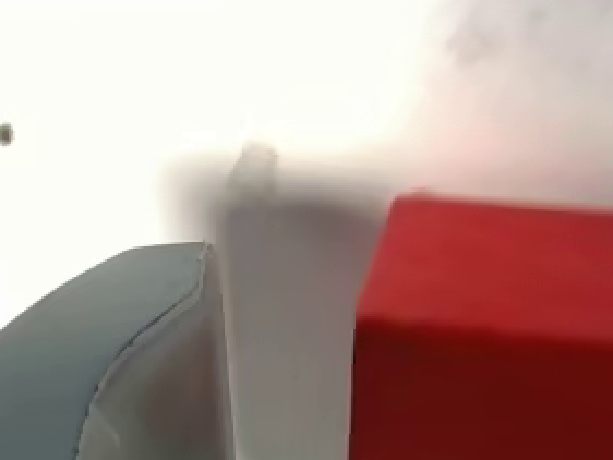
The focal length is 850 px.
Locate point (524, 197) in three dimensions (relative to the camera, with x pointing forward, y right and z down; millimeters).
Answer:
(147, 35, -5)

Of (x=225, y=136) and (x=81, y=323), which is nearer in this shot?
(x=81, y=323)

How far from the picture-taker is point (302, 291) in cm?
16.3

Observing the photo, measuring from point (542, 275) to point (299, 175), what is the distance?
0.048 meters

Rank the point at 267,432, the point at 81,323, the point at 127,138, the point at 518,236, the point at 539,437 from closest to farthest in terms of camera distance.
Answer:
the point at 81,323 → the point at 539,437 → the point at 518,236 → the point at 127,138 → the point at 267,432

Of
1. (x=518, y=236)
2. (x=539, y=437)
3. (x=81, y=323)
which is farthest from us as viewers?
(x=518, y=236)

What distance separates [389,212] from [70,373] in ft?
0.256

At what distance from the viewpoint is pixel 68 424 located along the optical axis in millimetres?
81

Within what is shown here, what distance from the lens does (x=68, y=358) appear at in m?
0.090

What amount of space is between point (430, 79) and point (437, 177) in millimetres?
17

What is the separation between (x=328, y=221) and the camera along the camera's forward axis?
15.6 centimetres

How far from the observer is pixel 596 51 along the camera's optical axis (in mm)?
135

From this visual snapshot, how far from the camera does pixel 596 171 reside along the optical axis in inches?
5.61

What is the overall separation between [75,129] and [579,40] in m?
0.087

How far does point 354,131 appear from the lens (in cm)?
14.8

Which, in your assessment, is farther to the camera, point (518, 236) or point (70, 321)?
point (518, 236)

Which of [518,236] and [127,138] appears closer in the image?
[518,236]

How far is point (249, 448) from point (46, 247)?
2.43 inches

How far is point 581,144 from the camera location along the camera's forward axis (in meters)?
0.141

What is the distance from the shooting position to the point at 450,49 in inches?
5.47

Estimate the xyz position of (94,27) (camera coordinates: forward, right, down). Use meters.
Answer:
(0.149, -0.037, -0.035)

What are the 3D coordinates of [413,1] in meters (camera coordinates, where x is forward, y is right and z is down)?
(0.137, 0.016, -0.034)
